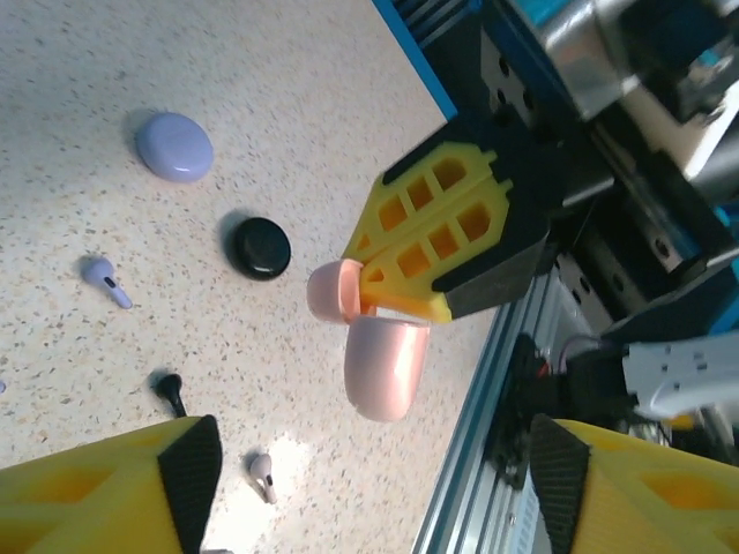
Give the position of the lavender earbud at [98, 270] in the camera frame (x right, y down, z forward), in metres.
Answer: (-0.155, -0.003, 0.255)
